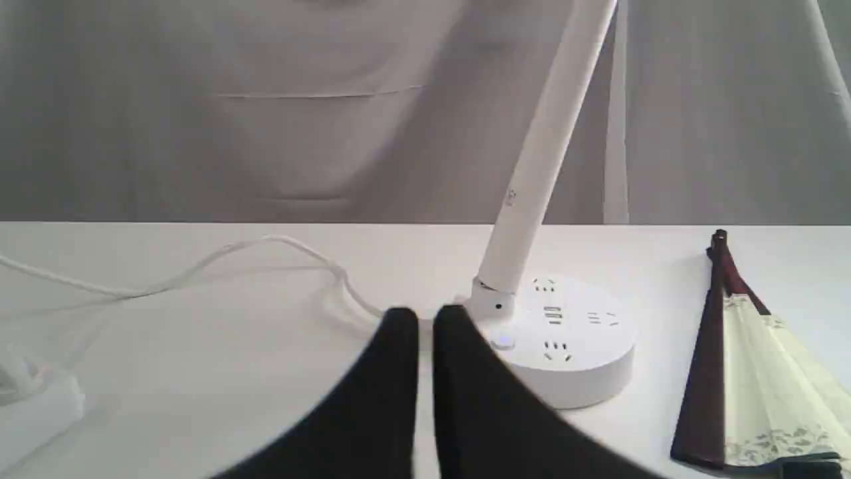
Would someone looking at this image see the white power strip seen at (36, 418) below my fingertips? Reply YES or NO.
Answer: YES.
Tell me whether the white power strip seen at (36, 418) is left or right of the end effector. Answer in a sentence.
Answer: Horizontally, the white power strip seen at (36, 418) is offset from the gripper to the left.
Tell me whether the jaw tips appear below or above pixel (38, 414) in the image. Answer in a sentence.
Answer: In the image, the jaw tips are above pixel (38, 414).
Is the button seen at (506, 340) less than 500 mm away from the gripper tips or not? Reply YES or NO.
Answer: YES.
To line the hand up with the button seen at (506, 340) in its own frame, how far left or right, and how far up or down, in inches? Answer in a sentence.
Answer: The gripper should go 2.6 in to the right and 6.9 in down.
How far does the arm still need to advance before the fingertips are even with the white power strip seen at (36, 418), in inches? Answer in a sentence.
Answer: The fingertips would draw even with the white power strip seen at (36, 418) after a forward move of 8.2 in.
